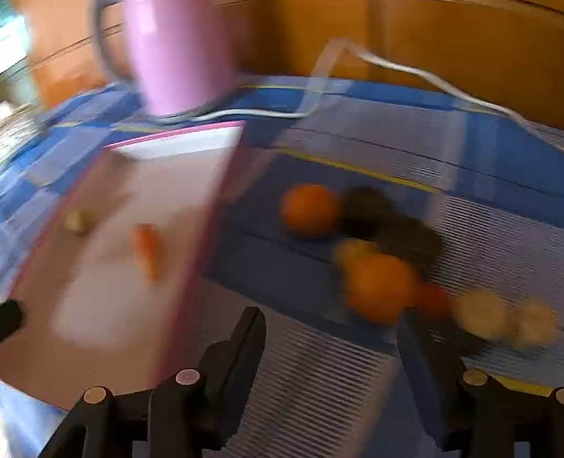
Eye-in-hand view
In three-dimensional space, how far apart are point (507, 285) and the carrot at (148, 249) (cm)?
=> Around 25.7 cm
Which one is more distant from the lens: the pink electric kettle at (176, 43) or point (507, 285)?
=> The pink electric kettle at (176, 43)
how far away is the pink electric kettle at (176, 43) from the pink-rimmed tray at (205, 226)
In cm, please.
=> Around 28.5 cm
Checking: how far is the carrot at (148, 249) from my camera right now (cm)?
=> Around 22.9 cm
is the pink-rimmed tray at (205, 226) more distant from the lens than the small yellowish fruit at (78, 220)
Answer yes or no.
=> No
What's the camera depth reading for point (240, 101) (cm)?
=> Around 43.8 cm
